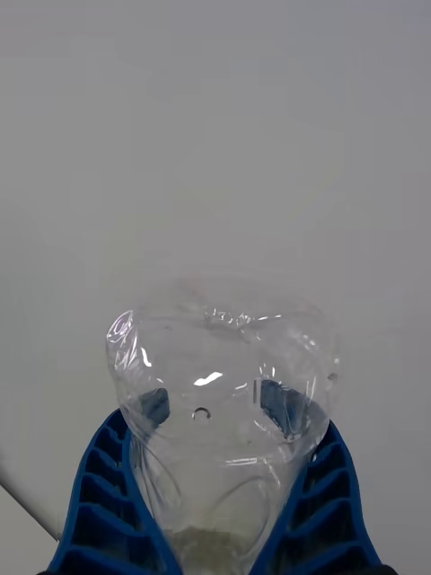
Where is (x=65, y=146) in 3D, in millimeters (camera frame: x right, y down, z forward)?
(-137, -135, 330)

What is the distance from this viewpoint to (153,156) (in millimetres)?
291

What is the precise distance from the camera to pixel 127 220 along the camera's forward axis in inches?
12.41

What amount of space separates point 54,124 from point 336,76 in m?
0.252

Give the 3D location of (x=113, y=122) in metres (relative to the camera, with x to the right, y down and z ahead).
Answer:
(-0.085, -0.144, 0.302)

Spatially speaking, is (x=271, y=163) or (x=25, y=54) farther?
(x=25, y=54)

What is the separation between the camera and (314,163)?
23.5 centimetres

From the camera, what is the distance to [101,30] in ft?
0.956

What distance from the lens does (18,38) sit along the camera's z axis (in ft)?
1.043

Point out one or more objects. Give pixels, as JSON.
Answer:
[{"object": "PET bottle", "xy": [221, 396]}]

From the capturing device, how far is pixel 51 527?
511mm

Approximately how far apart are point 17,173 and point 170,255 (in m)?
0.201

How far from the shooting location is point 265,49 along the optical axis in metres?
0.234

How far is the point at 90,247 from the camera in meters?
0.343

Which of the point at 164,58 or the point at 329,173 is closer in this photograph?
the point at 329,173

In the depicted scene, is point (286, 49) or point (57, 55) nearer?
point (286, 49)

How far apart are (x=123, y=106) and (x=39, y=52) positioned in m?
0.102

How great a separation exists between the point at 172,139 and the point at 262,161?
0.079 meters
